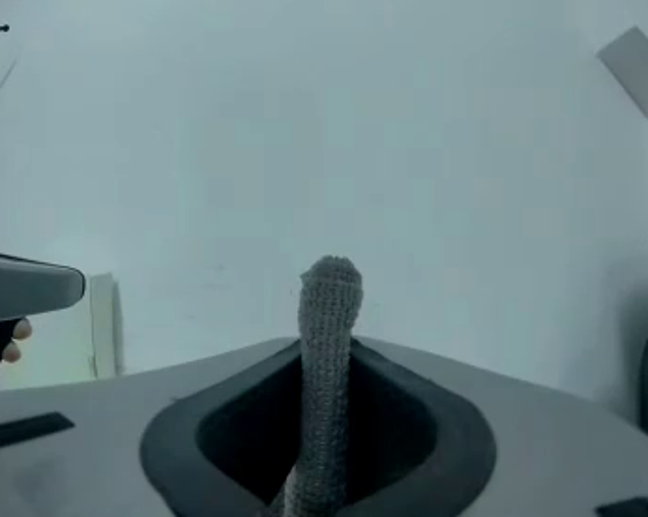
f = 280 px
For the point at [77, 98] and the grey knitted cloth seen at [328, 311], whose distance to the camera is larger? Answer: That's the point at [77, 98].
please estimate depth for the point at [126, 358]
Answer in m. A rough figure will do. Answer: Roughly 0.49 m from the viewpoint.
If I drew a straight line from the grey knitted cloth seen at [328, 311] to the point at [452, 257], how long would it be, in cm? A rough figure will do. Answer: It comes to 43 cm.
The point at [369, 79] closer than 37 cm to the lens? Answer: No
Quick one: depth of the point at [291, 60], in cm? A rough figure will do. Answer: It's roughly 47 cm from the lens.
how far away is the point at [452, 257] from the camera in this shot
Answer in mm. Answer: The camera is 471 mm from the point at [452, 257].
